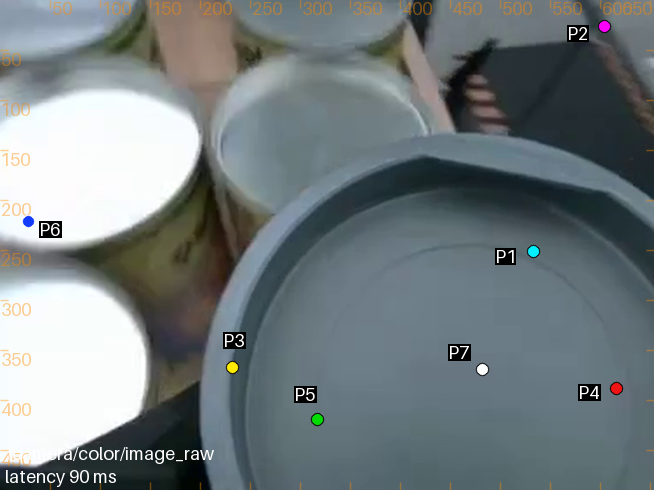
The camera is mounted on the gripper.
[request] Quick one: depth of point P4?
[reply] 0.072 meters.
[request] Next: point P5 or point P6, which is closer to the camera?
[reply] Point P5.
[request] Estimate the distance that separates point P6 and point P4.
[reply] 0.143 meters.
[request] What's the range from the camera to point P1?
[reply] 0.079 meters.
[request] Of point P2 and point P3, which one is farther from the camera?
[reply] Point P2.
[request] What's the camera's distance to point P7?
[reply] 0.075 meters.
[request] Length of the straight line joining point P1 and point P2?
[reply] 1.987 meters.
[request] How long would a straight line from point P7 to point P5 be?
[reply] 0.023 meters.
